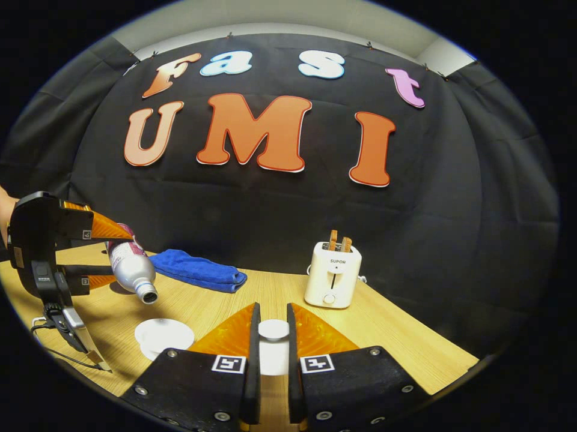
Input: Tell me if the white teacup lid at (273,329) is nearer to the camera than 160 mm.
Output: Yep.
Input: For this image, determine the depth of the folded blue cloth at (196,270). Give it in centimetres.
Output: 51.2 cm.
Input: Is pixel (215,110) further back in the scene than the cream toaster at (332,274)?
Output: Yep.
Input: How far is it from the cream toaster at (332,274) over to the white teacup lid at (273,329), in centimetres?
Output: 33.6 cm.
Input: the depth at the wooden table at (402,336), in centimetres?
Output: 26.3 cm.
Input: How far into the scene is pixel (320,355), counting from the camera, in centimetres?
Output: 6.8 cm.
